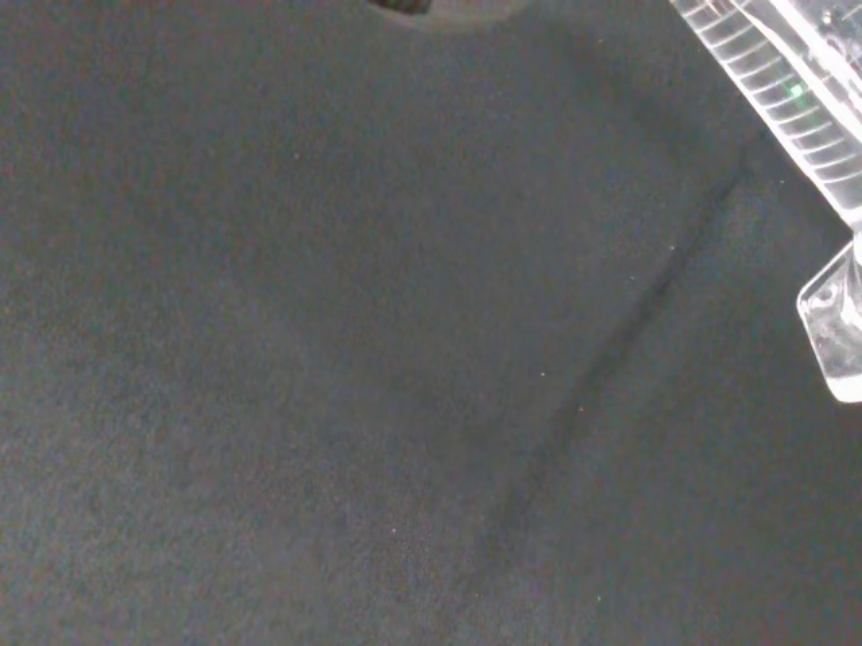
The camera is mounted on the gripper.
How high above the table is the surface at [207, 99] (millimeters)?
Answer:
0 mm.
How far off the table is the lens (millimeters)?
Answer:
249 mm.
